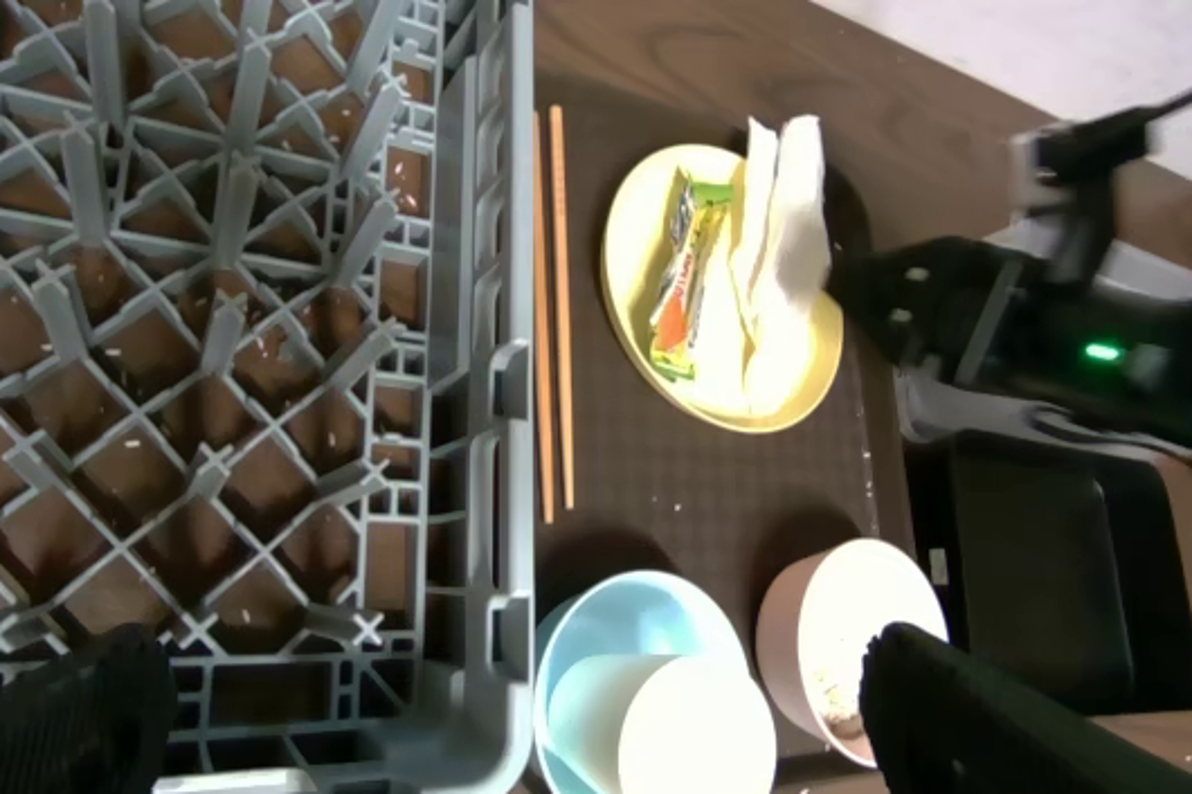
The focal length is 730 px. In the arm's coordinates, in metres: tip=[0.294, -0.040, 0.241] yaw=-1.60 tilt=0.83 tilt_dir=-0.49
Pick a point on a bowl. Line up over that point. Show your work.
Bowl: pixel (853, 588)
Going straight down, the gripper lands at: (249, 621)
Gap right in the image ≈ 0.332 m
Gap up in the image ≈ 0.019 m
Image right, in the arm's axes = (cos(yaw), sin(yaw)) = (cos(-1.60), sin(-1.60)) = (-0.029, -1.000)
Image up, in the arm's axes = (-sin(yaw), cos(yaw)) = (1.000, -0.029)
Move = gap right × image right + gap up × image up = 0.332 × (-0.029, -1.000) + 0.019 × (1.000, -0.029) = (0.009, -0.333) m
Target = tip + move = (0.294, -0.040) + (0.009, -0.333) = (0.303, -0.373) m
Distance to move = √(0.009² + (-0.333)²) = 0.333 m
Already lined up (within 0.02 m)? 0.333 ≥ 0.02, so no
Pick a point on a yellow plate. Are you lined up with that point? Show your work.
Yellow plate: pixel (633, 250)
Going straight down, the gripper lands at: (249, 621)
Gap right in the image ≈ 0.198 m
Gap up in the image ≈ 0.213 m
Image right, in the arm's axes = (cos(yaw), sin(yaw)) = (cos(-1.60), sin(-1.60)) = (-0.029, -1.000)
Image up, in the arm's axes = (-sin(yaw), cos(yaw)) = (1.000, -0.029)
Move = gap right × image right + gap up × image up = 0.198 × (-0.029, -1.000) + 0.213 × (1.000, -0.029) = (0.207, -0.204) m
Target = tip + move = (0.294, -0.040) + (0.207, -0.204) = (0.501, -0.244) m
Distance to move = √(0.207² + (-0.204)²) = 0.291 m
Lined up (within 0.02 m)? 0.291 ≥ 0.02, so no
